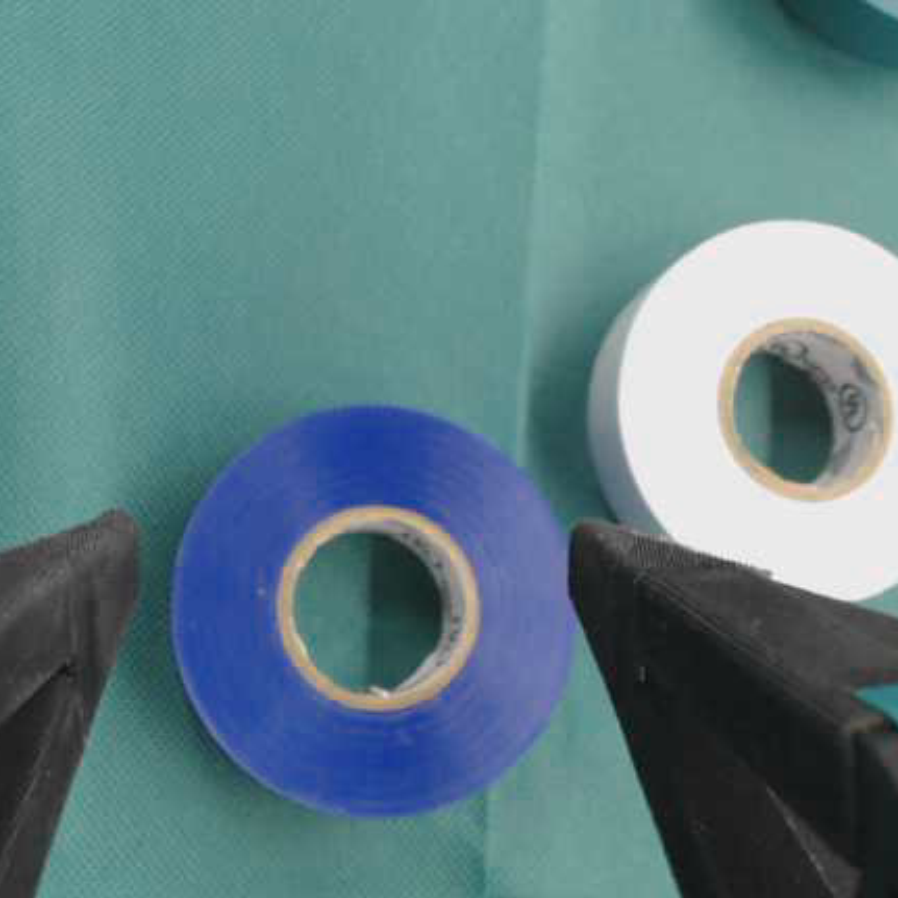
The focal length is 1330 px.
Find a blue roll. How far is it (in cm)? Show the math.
Pixel: (413, 749)
Opposite edges: (373, 407), (373, 815)
Apparent size = 815 - 407 = 408 px
Physical size ~ 7.0 cm
Depth = focal length * physical size / apparent size = 1330 * 7.0 / 408 = 22.8 cm
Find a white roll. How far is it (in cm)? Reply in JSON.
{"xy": [811, 292], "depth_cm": 25.4}
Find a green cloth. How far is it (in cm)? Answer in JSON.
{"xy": [84, 240], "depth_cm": 25.0}
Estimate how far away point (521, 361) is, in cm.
26.2
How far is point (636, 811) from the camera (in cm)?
25.1
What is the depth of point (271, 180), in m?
0.259
